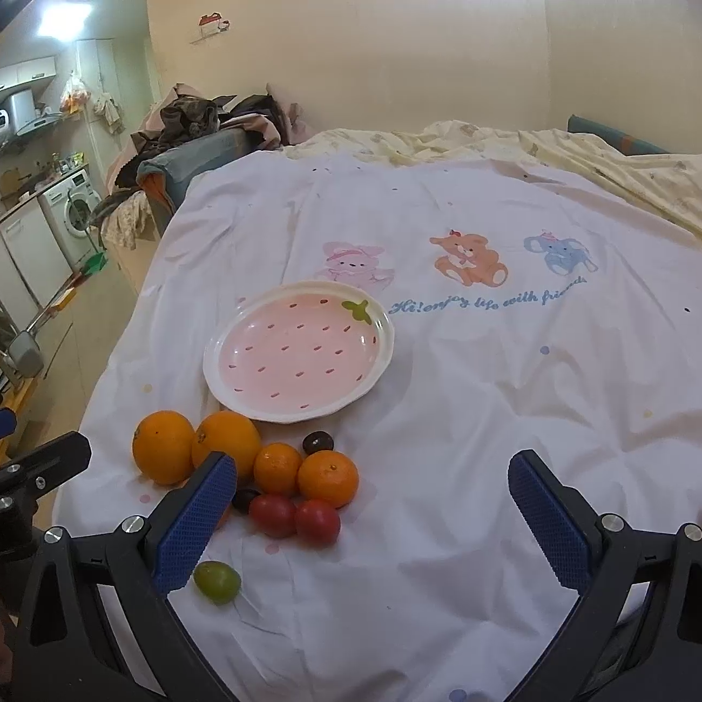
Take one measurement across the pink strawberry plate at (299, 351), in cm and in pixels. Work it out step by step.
Physical size: about 19.5 cm
Edge pixels: (210, 391), (388, 315)
Size in the image = sqrt((388 - 210)^2 + (391 - 315)^2) = 194 px
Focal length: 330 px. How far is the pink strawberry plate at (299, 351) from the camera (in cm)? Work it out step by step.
Distance = focal length * physical size / size in the image = 330 * 19.5 / 194 = 33.2 cm
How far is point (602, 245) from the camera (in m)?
0.44
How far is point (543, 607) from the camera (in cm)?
14.9
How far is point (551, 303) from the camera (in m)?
0.36
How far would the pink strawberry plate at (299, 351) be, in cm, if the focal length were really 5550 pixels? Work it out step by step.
Distance = focal length * physical size / size in the image = 5550 * 19.5 / 194 = 557.9 cm
